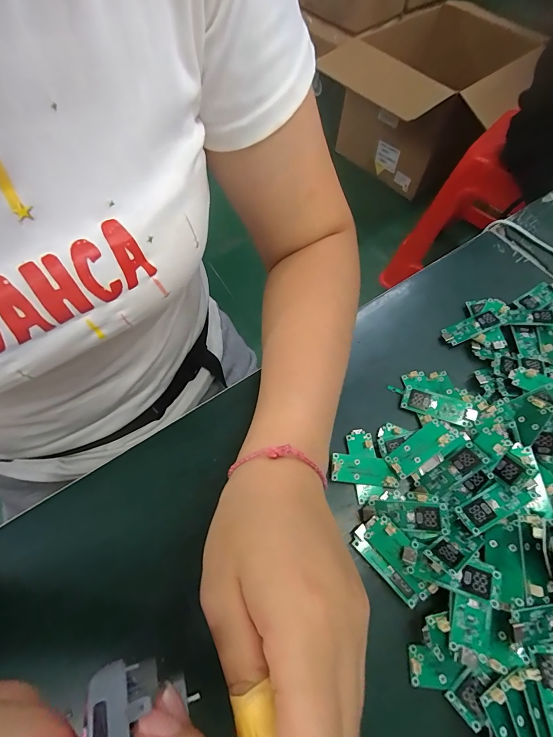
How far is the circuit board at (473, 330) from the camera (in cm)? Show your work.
Edges: (443, 341), (497, 316)
Actual span ≈ 5.0 cm
Apparent span = sqrt((497 - 443)^2 + (341 - 316)^2) = 60 px
Focal length ≈ 350 px
Distance = focal length * actual span / apparent span = 350 * 5.0 / 60 = 29.2 cm
